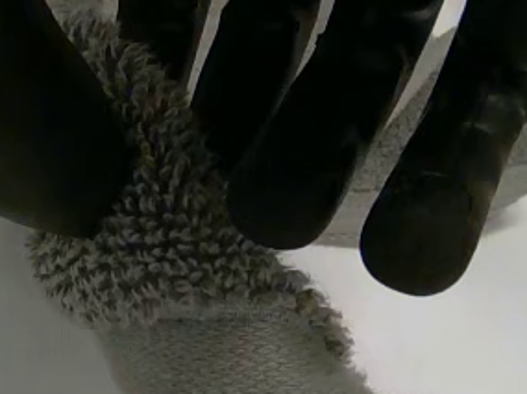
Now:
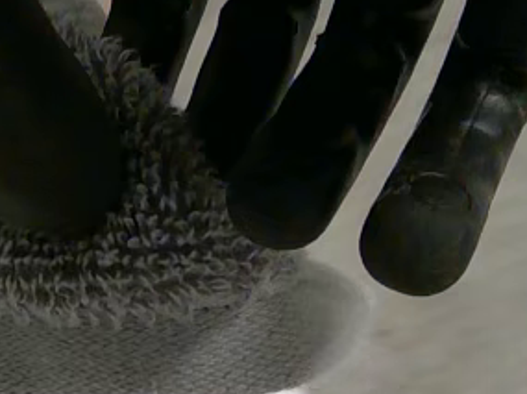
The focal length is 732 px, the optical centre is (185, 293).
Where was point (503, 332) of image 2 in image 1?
out of view
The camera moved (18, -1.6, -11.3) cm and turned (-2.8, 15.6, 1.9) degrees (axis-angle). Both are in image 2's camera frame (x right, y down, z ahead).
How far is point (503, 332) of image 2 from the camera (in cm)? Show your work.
Match in image 1: out of view, so can't triangulate
Depth ≈ 64.9 cm
